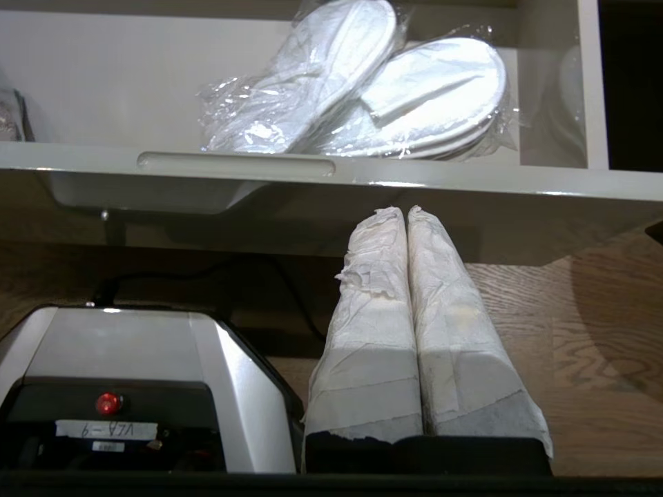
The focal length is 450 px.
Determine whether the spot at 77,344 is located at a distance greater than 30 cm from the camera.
yes
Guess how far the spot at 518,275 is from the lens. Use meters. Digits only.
0.828
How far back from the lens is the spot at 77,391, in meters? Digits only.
0.598
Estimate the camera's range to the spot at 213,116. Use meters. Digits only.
0.423
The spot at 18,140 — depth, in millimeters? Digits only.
497
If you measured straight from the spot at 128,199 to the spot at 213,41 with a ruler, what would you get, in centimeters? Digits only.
29.6
